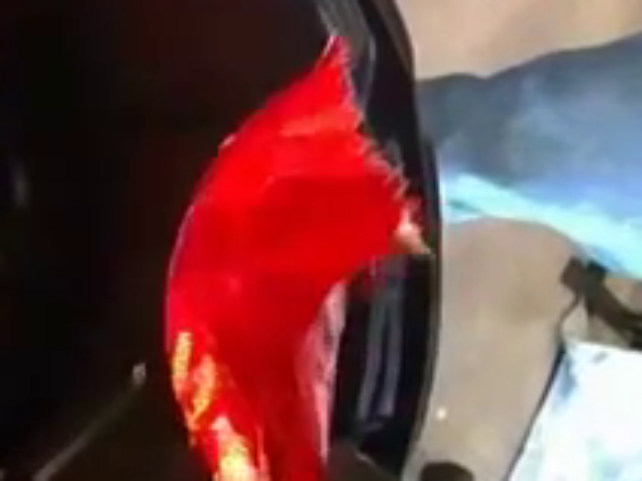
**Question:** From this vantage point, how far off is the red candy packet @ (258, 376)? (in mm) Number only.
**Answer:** 90

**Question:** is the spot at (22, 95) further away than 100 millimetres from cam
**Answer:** yes

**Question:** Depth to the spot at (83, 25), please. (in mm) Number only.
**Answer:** 182

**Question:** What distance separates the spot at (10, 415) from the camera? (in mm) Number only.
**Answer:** 225

